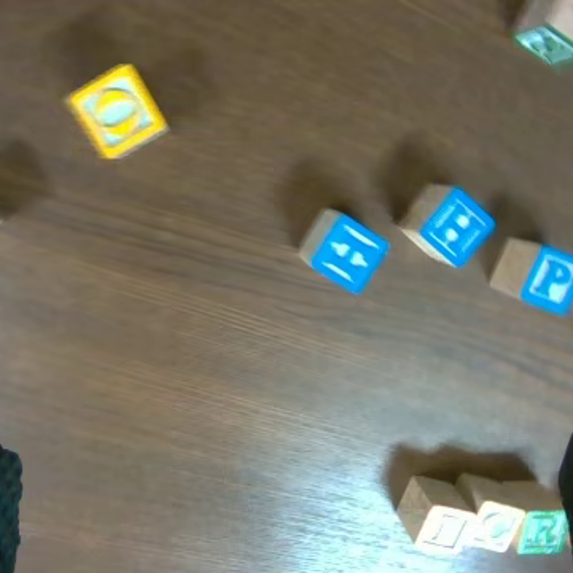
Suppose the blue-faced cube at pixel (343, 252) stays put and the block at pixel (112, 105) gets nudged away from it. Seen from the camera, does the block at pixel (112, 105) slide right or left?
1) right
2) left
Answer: 2) left
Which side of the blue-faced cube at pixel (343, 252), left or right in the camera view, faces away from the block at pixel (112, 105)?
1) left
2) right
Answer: 2) right
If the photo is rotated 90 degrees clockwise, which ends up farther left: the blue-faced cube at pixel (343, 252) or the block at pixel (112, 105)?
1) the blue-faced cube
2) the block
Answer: 1) the blue-faced cube
